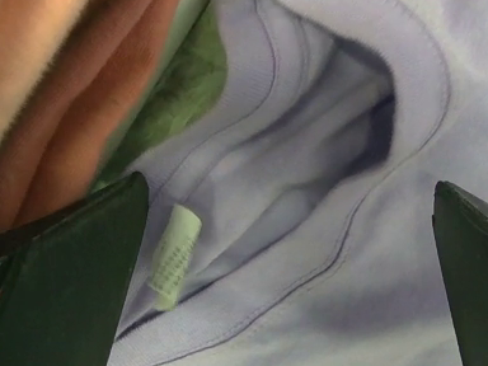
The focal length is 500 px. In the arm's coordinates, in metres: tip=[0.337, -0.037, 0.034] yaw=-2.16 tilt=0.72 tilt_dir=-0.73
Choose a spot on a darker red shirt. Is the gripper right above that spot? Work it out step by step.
Darker red shirt: pixel (134, 40)
Where the gripper would land: (284, 175)
Error right in the image ≈ -0.038 m
Error up in the image ≈ 0.044 m
Image right, in the arm's axes = (cos(yaw), sin(yaw)) = (cos(-2.16), sin(-2.16)) = (-0.556, -0.831)
Image up, in the arm's axes = (-sin(yaw), cos(yaw)) = (0.831, -0.556)
Move = error right × image right + error up × image up = -0.038 × (-0.556, -0.831) + 0.044 × (0.831, -0.556) = (0.058, 0.007) m
Goal = tip + move = (0.337, -0.037) + (0.058, 0.007) = (0.395, -0.030) m
Distance to move = √(0.058² + 0.007²) = 0.058 m
Lined up (within 0.02 m)? 0.058 ≥ 0.02, so no
